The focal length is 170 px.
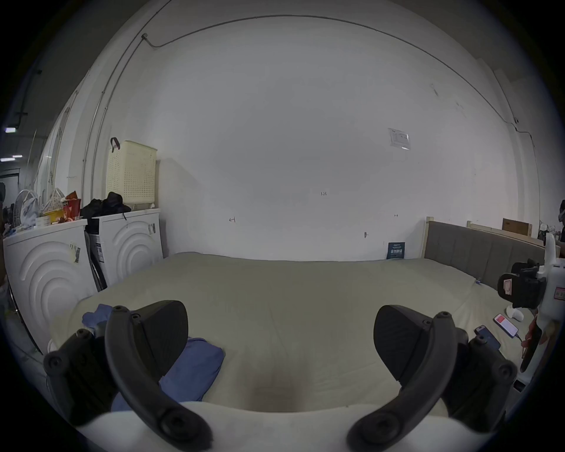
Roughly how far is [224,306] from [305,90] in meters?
1.470

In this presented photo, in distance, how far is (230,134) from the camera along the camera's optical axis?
1.066 metres

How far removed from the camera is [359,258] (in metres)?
1.167

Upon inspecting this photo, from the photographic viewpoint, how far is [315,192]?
3.648 ft

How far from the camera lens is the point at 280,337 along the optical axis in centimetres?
42.2

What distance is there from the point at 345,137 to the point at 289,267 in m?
0.989

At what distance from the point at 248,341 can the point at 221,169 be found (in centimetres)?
108.5

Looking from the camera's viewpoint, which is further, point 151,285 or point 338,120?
point 338,120

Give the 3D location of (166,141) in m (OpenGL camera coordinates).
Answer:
(-0.994, 0.731, -1.078)

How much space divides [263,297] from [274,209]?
0.641 metres

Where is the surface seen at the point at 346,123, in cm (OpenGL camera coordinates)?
(47.0, 76.7, -102.8)

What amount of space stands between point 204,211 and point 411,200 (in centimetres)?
164.4

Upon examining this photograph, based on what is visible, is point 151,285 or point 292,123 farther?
point 292,123

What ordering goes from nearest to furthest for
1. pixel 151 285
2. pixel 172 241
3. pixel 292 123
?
pixel 151 285 → pixel 292 123 → pixel 172 241

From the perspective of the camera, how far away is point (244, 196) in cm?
113.2

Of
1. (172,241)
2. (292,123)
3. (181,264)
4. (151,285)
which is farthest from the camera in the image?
(172,241)

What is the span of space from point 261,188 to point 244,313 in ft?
2.704

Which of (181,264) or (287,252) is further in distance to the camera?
(287,252)

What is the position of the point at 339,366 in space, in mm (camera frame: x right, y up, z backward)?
(139, -347, -303)

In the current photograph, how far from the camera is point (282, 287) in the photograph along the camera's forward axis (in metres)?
0.739

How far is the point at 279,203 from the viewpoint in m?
1.131

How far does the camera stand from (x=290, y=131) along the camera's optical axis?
105.4 centimetres

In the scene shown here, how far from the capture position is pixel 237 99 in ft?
3.334
